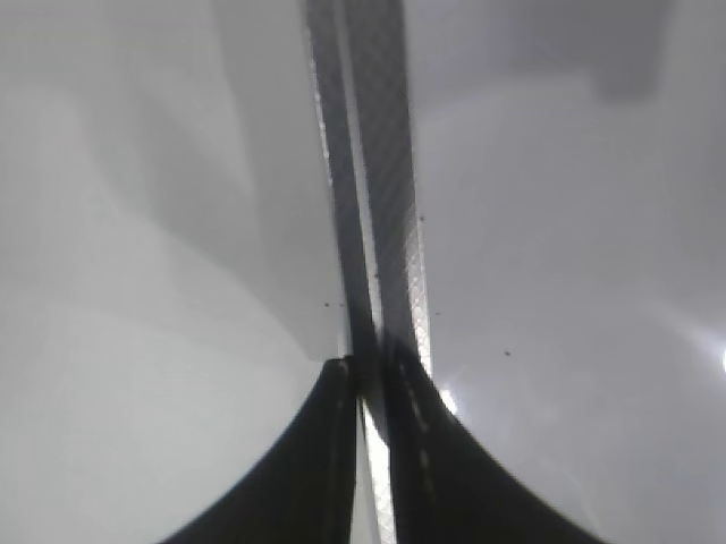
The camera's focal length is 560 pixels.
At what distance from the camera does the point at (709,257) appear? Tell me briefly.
Looks like 12.6 centimeters.
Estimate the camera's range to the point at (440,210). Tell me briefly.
Close to 12.0 centimeters.
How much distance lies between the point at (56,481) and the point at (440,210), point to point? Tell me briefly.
Approximately 11.9 centimeters.
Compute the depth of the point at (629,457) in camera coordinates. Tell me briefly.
15.0 centimeters, roughly.
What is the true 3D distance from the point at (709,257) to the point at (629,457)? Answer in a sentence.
I'd say 5.9 centimeters.
